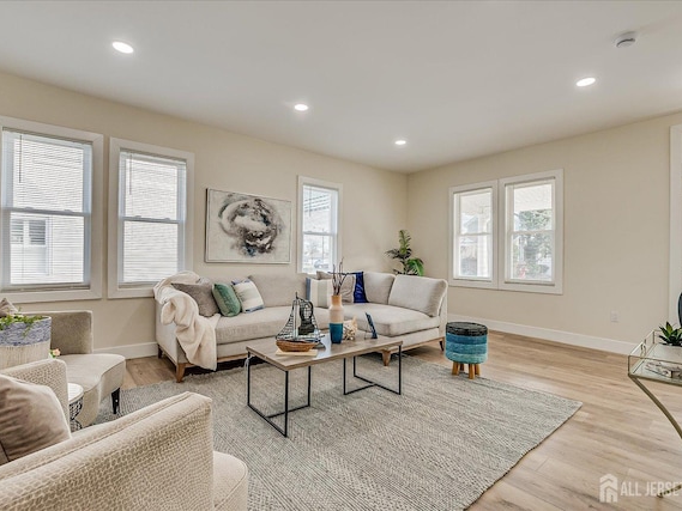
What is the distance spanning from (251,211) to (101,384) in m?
2.84

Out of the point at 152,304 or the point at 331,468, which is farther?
the point at 152,304

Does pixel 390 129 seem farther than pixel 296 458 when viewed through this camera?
Yes

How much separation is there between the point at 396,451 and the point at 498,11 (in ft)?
9.09

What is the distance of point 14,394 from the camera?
69 cm

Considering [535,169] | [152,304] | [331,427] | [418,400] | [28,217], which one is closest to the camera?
[331,427]

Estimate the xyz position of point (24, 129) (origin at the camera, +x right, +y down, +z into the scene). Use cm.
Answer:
(-284, -113, 313)

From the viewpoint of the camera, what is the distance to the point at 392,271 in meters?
6.36

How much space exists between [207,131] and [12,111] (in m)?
1.72

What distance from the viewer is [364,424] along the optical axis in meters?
2.26

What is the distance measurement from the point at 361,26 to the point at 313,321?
82.7 inches

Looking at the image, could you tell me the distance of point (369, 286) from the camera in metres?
4.78

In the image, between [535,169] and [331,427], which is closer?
[331,427]

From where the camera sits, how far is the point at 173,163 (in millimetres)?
3960

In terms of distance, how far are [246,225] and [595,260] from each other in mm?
4376

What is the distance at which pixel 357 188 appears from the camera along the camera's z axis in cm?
575

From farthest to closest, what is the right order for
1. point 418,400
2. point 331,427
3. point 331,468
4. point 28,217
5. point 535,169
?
point 535,169 > point 28,217 > point 418,400 > point 331,427 > point 331,468

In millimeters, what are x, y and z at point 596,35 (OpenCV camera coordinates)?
(1795, -1550, 2423)

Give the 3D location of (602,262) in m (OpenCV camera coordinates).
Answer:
(3.18, 0.09, 4.20)

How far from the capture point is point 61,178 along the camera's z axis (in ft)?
10.9

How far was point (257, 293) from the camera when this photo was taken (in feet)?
12.7

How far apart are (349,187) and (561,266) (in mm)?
3220

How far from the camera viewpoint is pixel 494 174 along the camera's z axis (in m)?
5.22
